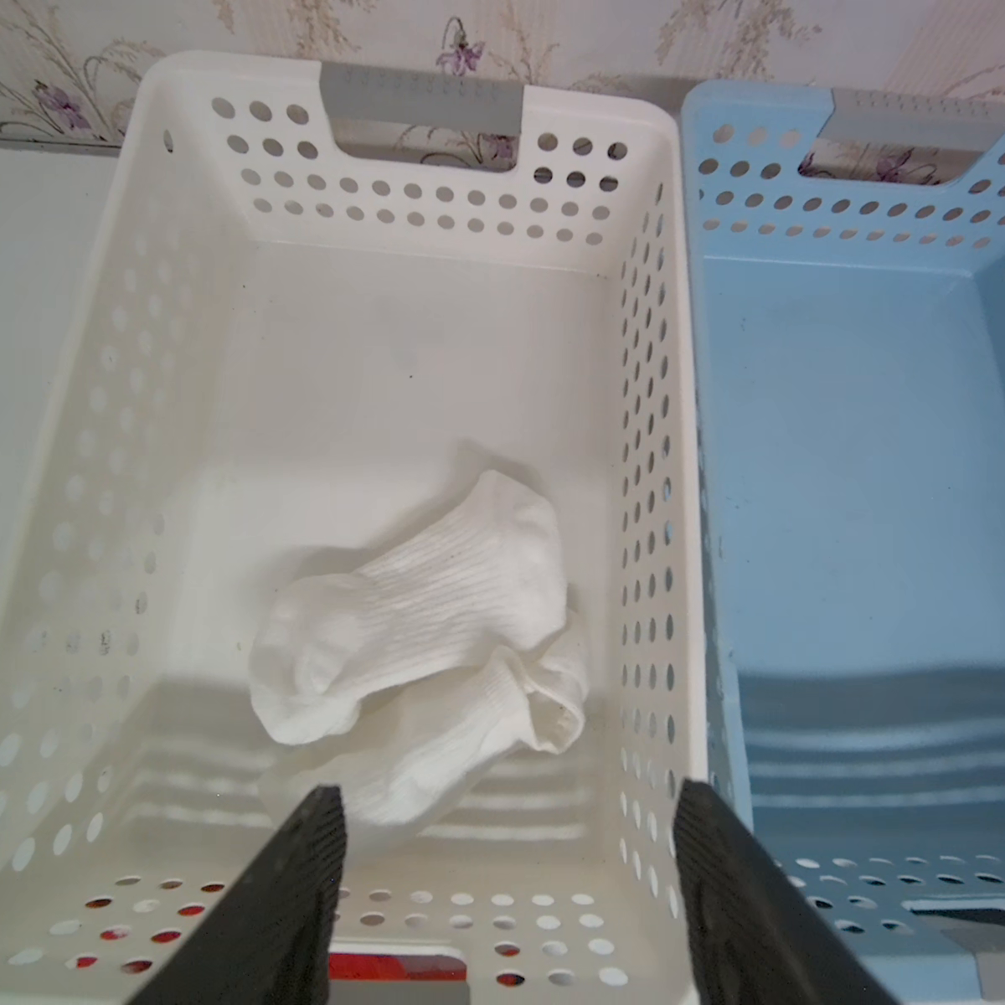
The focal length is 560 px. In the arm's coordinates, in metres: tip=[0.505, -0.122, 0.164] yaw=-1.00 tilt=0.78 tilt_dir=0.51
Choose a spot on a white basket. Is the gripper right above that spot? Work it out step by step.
White basket: pixel (111, 454)
Where the gripper would land: (496, 749)
Error right in the picture ≈ -0.139 m
Error up in the picture ≈ 0.094 m
Picture right, in the arm's axes = (cos(yaw), sin(yaw)) = (cos(-1.00), sin(-1.00)) = (0.540, -0.841)
Picture up, in the arm's axes = (-sin(yaw), cos(yaw)) = (0.841, 0.540)
Move = error right × picture right + error up × picture up = -0.139 × (0.540, -0.841) + 0.094 × (0.841, 0.540) = (0.004, 0.168) m
Target = tip + move = (0.505, -0.122) + (0.004, 0.168) = (0.509, 0.046) m
Length of the move = √(0.004² + 0.168²) = 0.168 m
Lined up (within 0.02 m)? 0.168 ≥ 0.02, so no
